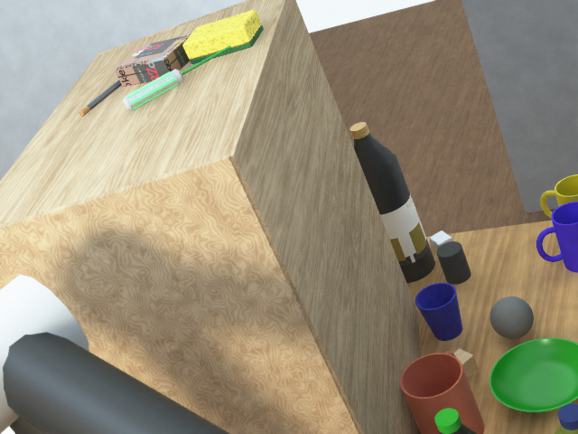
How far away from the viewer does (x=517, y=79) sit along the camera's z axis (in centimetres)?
303.5

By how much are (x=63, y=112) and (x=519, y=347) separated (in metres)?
0.749

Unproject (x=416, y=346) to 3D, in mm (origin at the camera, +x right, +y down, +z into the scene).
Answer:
(209, 212, 1465)

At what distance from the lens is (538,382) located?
1.312m

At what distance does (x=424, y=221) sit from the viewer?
11.669ft

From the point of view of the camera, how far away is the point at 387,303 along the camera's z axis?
52.71 inches

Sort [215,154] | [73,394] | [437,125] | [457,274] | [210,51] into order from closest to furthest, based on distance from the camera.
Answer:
[73,394], [215,154], [210,51], [457,274], [437,125]

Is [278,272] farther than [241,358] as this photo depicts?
No

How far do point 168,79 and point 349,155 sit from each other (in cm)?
38.0

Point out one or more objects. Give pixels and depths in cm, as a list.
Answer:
- cup (442,316): 144.0 cm
- screwdriver (161,85): 107.3 cm

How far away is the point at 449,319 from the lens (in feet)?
4.745

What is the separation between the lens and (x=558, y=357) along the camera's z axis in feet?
4.368

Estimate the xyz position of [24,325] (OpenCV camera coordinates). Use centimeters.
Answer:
(-22.7, 9.4, 77.1)

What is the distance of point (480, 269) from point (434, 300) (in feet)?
0.495

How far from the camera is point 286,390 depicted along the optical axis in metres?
0.989

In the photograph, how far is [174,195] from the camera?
2.857 ft

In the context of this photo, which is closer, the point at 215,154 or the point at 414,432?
the point at 215,154

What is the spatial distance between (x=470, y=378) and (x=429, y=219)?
2.207 metres
